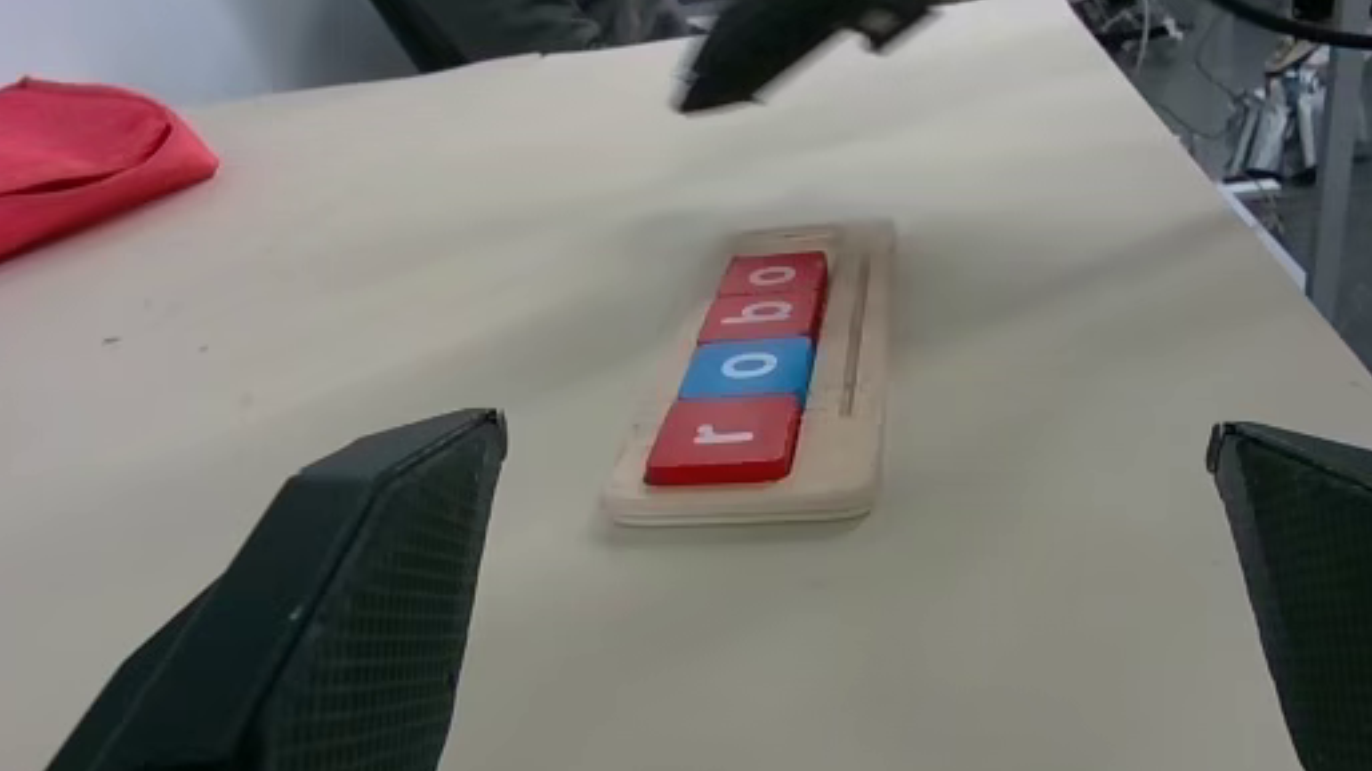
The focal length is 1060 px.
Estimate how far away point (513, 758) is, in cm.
13.2
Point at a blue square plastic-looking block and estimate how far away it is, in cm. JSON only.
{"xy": [727, 369], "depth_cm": 24.9}
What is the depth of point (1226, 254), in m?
0.290
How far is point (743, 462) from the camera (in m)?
0.210
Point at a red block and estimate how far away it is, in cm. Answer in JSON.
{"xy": [716, 441], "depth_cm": 21.9}
